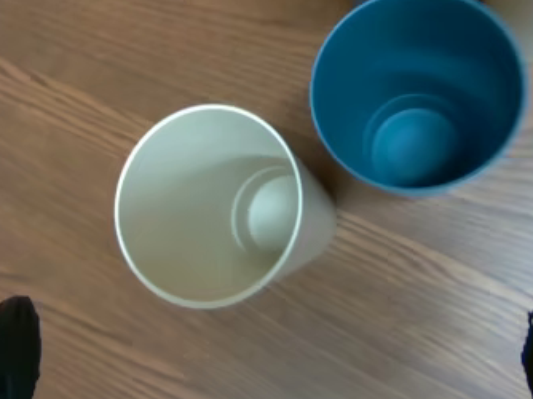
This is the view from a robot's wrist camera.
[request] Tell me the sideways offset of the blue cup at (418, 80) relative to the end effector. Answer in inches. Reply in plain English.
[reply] The off-center distance of the blue cup at (418, 80) from the gripper centerline is 3.3 in right.
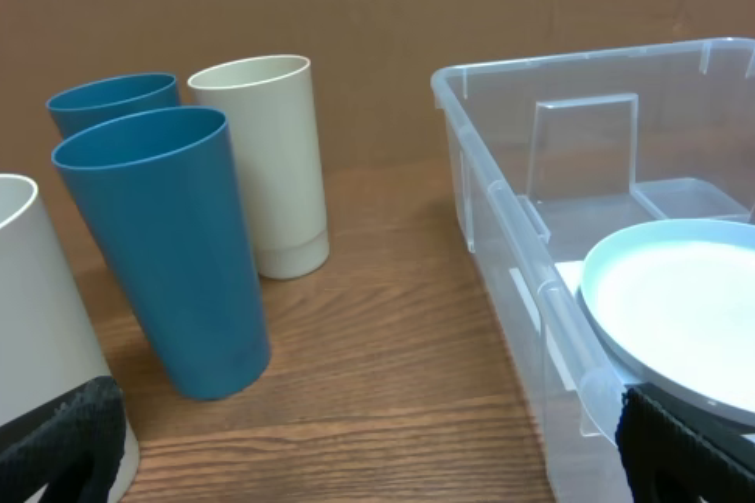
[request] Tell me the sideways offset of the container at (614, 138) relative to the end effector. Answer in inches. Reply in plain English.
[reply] The off-center distance of the container at (614, 138) from the gripper centerline is 8.3 in right.
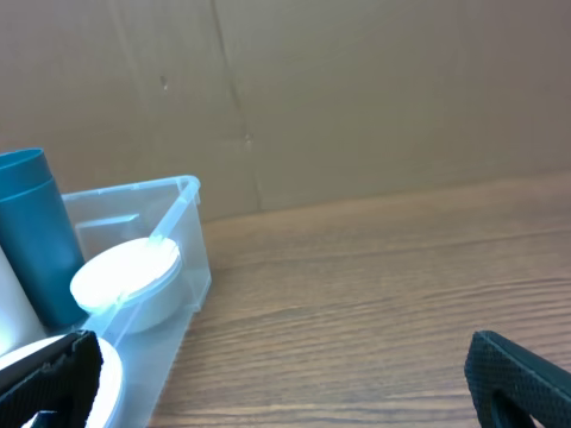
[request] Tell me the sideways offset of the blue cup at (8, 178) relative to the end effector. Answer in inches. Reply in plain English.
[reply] The off-center distance of the blue cup at (8, 178) from the gripper centerline is 10.7 in left.
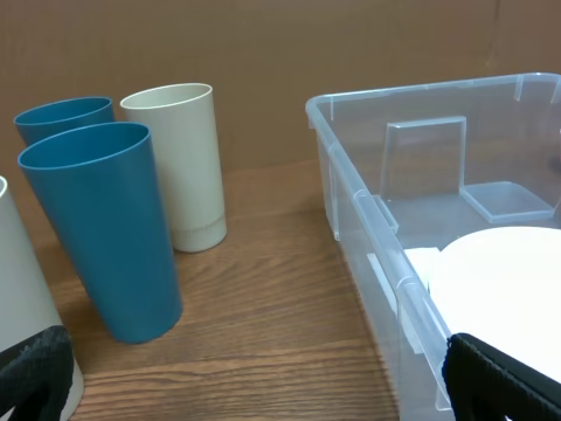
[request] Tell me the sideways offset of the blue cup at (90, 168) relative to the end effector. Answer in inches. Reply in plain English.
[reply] The off-center distance of the blue cup at (90, 168) from the gripper centerline is 4.1 in left.
